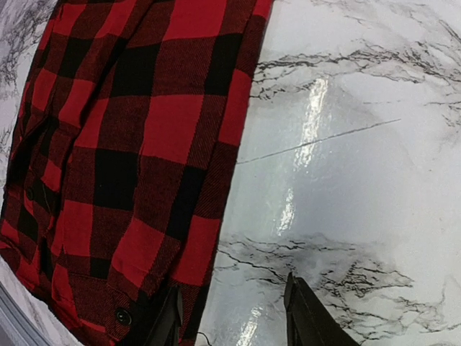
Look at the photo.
[request] which direction should the gripper slide sideways so it gets farther from the cloth seen at (128,129)?
[reply] Right.
[request] Could you work out how the black button seen at (124,317) must move to reach the cloth seen at (128,129), in terms of the camera's left/right, up/down and forward/back?
[reply] Right 0.1 cm, up 11.3 cm, forward 2.1 cm.
